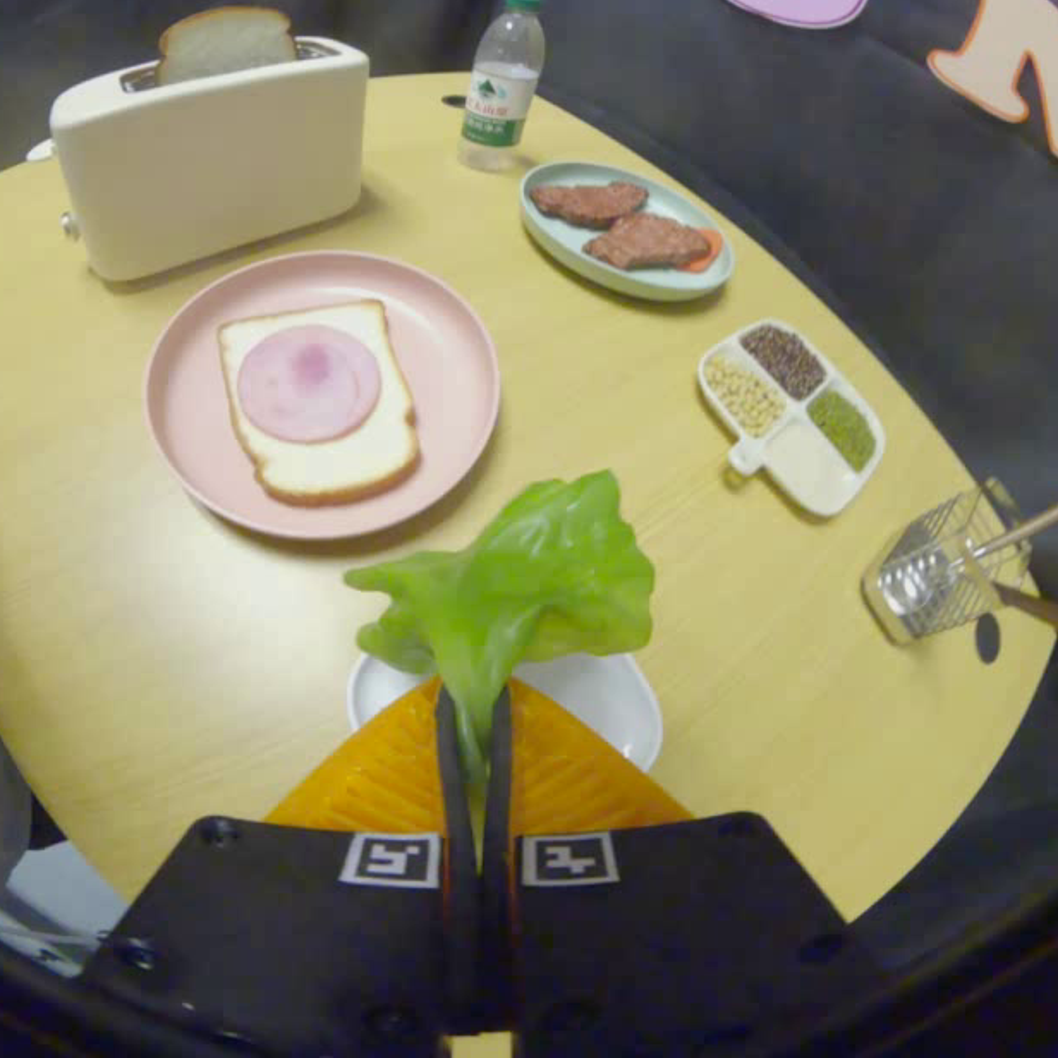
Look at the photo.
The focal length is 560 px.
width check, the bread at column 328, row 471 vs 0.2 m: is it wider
No
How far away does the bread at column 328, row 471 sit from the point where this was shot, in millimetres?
273 mm
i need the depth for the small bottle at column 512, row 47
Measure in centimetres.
35.3 cm
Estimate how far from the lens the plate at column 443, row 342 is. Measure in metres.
0.340 m
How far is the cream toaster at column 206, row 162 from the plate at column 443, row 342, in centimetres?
21.0 cm
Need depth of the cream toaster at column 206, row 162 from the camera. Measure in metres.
0.275 m
